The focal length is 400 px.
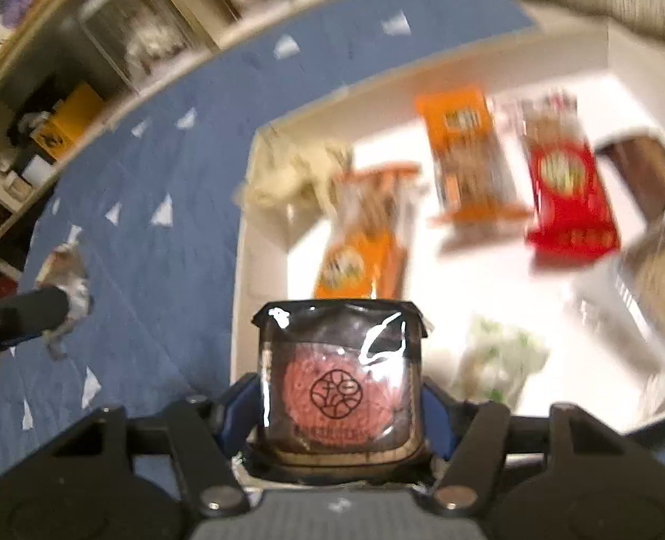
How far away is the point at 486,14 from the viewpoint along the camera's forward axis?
1.101ft

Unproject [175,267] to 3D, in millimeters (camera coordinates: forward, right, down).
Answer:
(358, -150, -4)

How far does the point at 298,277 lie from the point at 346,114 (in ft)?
0.456

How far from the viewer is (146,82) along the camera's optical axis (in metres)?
0.613

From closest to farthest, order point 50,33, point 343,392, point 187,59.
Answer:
point 343,392 → point 187,59 → point 50,33

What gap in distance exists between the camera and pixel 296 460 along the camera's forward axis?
0.366 ft

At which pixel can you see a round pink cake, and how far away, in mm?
(340, 389), 122 mm

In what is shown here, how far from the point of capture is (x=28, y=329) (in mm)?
125

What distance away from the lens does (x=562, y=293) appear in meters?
0.195

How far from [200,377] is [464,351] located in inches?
7.76

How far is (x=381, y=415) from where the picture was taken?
11.7 cm

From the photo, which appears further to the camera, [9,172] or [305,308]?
[9,172]

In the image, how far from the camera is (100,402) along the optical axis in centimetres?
31.6

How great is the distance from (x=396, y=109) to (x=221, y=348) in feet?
0.769

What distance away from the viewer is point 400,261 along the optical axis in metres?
0.232

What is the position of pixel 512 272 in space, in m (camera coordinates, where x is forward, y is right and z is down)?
(0.216, 0.105, 0.001)

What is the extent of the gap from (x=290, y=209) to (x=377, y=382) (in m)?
0.220

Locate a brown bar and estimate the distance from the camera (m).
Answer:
[653,165], 0.185 m

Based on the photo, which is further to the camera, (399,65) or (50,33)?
(50,33)
